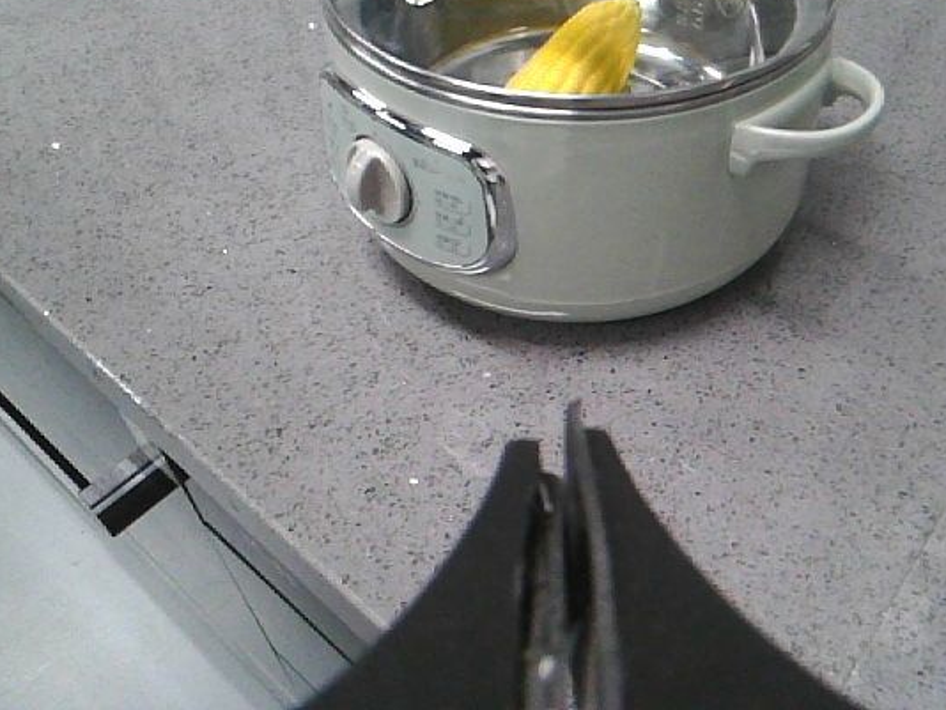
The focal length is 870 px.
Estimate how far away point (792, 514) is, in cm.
35.8
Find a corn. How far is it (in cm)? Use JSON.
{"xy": [587, 55], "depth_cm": 44.2}
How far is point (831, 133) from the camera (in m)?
0.339
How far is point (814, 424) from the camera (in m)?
0.390
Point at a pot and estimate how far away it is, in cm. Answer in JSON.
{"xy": [551, 206], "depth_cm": 35.3}
